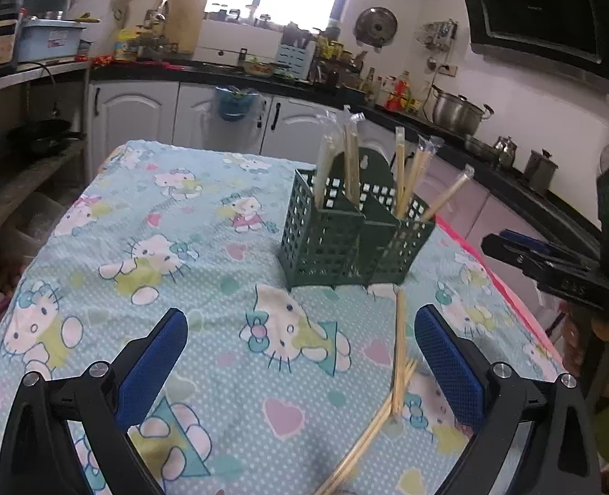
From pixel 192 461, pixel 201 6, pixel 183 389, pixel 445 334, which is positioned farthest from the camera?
pixel 201 6

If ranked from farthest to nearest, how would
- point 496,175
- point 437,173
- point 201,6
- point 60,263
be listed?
point 201,6 → point 437,173 → point 496,175 → point 60,263

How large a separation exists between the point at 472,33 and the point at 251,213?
148.5cm

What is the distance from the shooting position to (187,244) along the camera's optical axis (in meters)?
0.34

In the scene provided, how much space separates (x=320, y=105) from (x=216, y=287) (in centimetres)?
111.4

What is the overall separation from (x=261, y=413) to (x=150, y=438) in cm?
9.0

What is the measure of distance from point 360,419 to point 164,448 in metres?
0.16

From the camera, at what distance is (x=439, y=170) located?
0.78 m

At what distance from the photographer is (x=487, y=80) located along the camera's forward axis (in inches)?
40.56

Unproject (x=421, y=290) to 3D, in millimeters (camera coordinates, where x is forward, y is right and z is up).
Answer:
(387, 173, -64)

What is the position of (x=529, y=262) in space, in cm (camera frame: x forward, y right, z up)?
(15.5, 16.5, -1.3)

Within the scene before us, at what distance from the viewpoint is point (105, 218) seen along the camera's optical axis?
1.052 ft

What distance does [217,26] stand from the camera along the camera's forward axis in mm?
1197

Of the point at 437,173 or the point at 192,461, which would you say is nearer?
the point at 192,461

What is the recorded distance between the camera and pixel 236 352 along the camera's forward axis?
0.23m

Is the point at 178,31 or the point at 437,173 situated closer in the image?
the point at 437,173

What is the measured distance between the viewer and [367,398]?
0.740ft

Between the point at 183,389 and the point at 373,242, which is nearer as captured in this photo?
the point at 183,389

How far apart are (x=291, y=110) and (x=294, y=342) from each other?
1114 millimetres

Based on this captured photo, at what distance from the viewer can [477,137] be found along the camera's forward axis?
115.6cm

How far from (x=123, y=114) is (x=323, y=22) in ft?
4.43

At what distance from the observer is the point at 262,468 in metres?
0.15

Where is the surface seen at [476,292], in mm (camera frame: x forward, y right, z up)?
(422, 303, -82)
